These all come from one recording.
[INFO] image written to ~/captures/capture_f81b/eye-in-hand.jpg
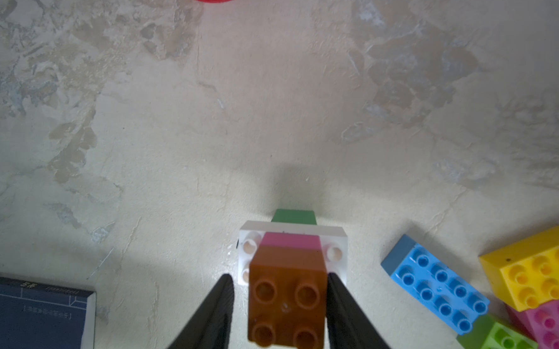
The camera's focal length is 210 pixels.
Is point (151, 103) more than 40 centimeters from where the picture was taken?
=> No
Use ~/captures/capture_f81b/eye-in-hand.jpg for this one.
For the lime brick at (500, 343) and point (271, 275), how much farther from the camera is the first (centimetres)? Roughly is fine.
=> 7
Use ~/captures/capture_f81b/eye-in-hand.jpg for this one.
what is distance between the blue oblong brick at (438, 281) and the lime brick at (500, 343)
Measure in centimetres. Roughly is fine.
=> 6
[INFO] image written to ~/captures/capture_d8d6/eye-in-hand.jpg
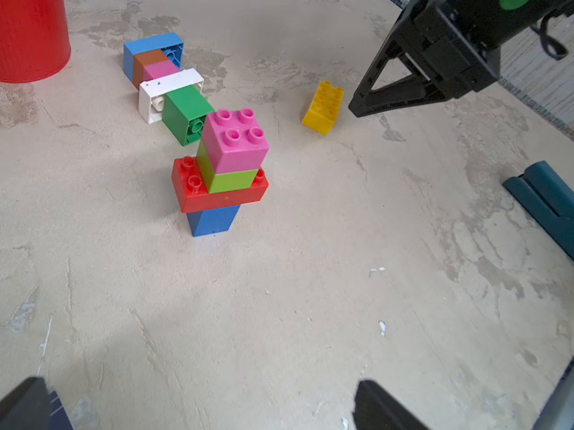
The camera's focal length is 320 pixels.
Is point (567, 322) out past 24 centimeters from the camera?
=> Yes
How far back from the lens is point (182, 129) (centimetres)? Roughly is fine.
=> 28
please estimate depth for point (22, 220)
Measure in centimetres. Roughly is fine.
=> 20
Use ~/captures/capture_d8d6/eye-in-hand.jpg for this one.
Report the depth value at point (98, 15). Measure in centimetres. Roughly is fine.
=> 34
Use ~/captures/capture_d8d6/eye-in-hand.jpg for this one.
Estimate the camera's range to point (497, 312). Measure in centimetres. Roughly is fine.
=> 34
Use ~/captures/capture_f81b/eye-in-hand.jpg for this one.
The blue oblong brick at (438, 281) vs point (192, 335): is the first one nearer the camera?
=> No
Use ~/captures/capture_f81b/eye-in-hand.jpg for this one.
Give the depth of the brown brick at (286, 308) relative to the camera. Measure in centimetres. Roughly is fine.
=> 9
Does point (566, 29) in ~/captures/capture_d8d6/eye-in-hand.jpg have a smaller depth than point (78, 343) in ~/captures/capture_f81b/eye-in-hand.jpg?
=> No
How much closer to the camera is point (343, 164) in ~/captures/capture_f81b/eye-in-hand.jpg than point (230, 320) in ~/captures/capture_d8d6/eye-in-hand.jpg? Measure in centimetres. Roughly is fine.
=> 5
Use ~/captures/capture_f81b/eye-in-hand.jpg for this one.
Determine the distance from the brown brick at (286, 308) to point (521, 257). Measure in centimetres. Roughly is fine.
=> 18
